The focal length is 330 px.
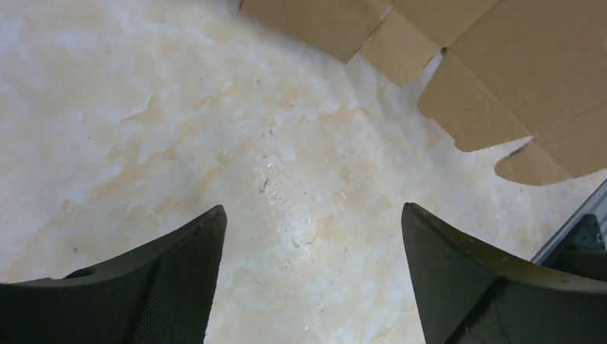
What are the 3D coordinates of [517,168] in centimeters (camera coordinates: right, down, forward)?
(16.7, -0.3, 25.2)

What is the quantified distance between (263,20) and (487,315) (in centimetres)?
24.2

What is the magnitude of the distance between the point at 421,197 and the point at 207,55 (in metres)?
0.23

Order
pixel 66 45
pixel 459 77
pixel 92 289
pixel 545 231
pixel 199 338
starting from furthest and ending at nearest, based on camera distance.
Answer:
1. pixel 545 231
2. pixel 459 77
3. pixel 66 45
4. pixel 199 338
5. pixel 92 289

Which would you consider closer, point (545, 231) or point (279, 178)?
point (279, 178)

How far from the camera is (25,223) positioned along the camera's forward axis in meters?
0.18

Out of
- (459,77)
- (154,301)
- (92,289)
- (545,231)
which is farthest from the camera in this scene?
(545,231)

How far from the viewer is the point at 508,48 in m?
0.19

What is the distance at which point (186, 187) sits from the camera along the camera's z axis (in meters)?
0.22

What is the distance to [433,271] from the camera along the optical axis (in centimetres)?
11.0

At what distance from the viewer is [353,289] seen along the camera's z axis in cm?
28.0

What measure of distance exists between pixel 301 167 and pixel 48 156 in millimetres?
160

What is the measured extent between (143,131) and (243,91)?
0.241 ft

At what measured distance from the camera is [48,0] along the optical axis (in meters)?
0.20

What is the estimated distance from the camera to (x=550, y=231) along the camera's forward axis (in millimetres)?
426

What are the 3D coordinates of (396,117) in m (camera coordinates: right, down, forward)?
(0.088, -0.052, 0.313)

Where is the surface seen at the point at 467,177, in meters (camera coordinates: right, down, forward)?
(0.178, 0.006, 0.355)

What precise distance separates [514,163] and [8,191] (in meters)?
0.33

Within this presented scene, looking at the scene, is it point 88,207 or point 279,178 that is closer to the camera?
point 88,207

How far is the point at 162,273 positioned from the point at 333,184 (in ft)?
0.65

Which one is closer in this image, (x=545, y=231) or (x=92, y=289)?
(x=92, y=289)

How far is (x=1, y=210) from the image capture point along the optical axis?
0.18 m

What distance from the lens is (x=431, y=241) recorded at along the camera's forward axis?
4.42 inches
